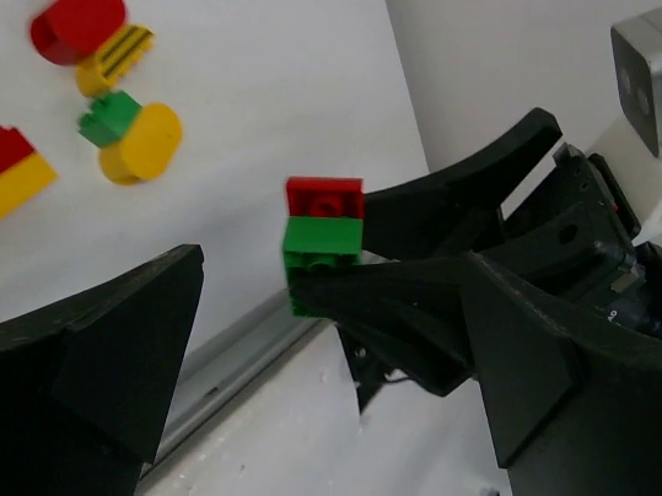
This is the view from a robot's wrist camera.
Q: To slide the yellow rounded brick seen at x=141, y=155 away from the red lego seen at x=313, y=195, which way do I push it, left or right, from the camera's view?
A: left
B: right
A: A
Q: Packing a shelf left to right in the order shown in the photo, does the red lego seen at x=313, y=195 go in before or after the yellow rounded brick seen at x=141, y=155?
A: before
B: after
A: B
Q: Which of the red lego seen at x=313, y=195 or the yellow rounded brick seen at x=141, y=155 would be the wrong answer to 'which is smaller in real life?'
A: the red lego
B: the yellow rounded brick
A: B
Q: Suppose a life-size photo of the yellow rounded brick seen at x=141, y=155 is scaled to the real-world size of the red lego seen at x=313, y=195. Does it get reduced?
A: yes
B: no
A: A
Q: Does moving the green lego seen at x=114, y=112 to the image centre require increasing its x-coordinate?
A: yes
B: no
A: A
